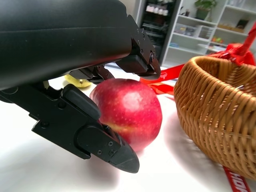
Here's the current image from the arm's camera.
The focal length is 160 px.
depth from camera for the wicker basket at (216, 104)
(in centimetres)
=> approximately 13.5 cm
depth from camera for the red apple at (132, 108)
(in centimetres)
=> approximately 12.4 cm
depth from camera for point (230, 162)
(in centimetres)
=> approximately 14.0 cm
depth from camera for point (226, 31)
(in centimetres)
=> approximately 342.2 cm
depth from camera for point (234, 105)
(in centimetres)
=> approximately 12.4 cm
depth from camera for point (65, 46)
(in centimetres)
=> approximately 6.5 cm
